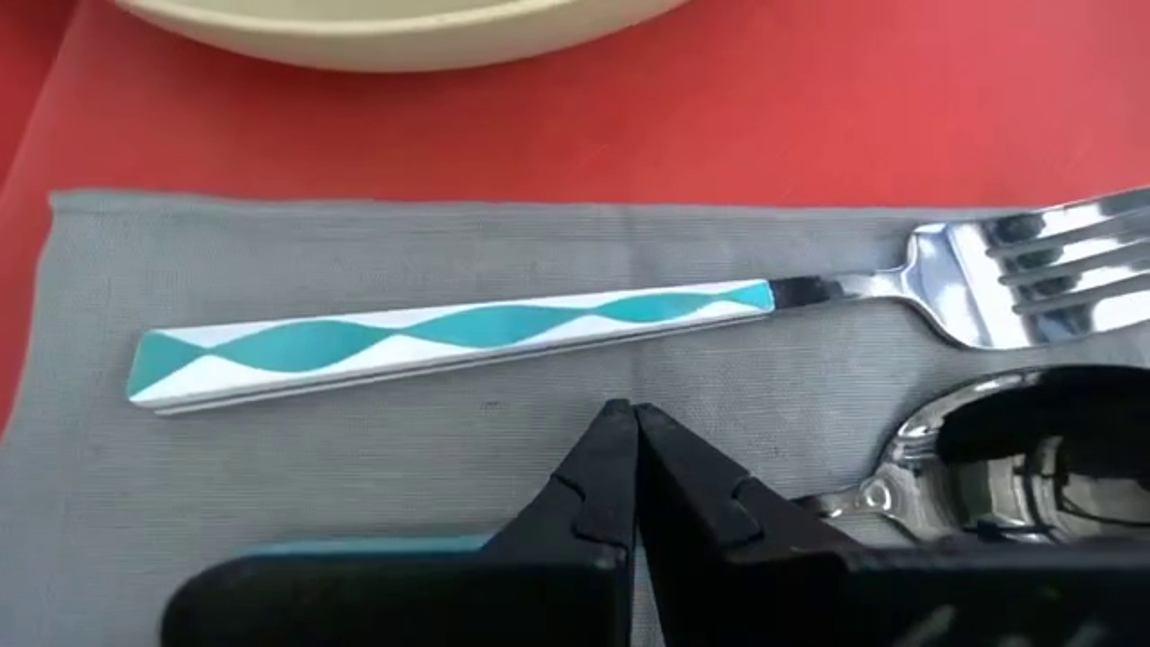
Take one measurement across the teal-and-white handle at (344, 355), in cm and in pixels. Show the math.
Actual span: about 12.1 cm
Edge pixels: (130, 374), (719, 324)
Apparent span = sqrt((719 - 130)^2 + (374 - 324)^2) = 591 px
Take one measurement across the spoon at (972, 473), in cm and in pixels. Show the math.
Actual span: about 2.9 cm
Edge pixels: (972, 383), (972, 536)
Apparent span = 536 - 383 = 153 px
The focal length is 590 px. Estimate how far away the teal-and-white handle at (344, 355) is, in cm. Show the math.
Depth = focal length * actual span / apparent span = 590 * 12.1 / 591 = 12.1 cm
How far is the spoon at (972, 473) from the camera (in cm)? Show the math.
Depth = focal length * actual span / apparent span = 590 * 2.9 / 153 = 11.2 cm
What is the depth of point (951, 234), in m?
0.13
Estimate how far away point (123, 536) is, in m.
0.11
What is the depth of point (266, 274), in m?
0.13
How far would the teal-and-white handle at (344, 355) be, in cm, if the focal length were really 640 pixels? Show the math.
Depth = focal length * actual span / apparent span = 640 * 12.1 / 591 = 13.1 cm
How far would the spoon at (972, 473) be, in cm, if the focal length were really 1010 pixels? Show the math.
Depth = focal length * actual span / apparent span = 1010 * 2.9 / 153 = 19.1 cm
